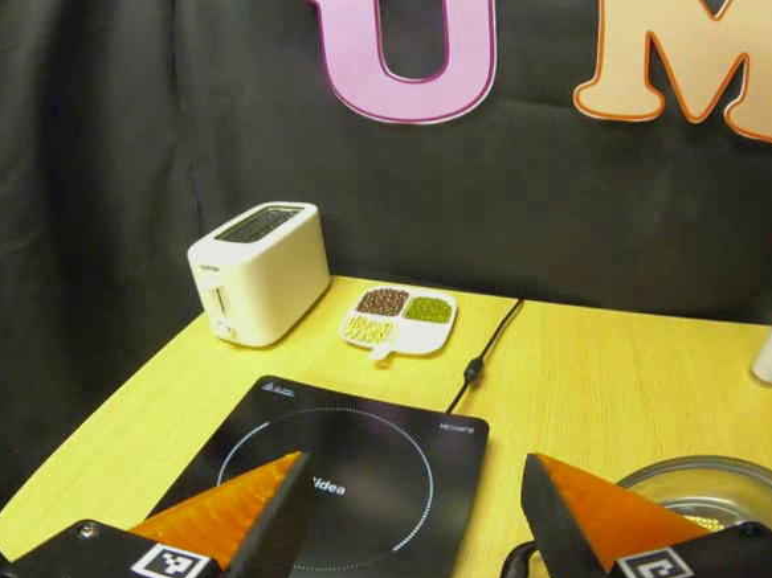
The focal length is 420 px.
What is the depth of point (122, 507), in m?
0.296
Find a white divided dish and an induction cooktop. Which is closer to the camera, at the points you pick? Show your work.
White divided dish: pixel (383, 326), depth ≈ 58.8 cm
Induction cooktop: pixel (395, 455), depth ≈ 34.8 cm
Compare the depths: 34.8 < 58.8
Answer: induction cooktop
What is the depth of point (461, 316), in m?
0.622
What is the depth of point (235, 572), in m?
0.069
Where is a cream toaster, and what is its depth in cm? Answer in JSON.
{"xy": [258, 259], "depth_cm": 50.5}
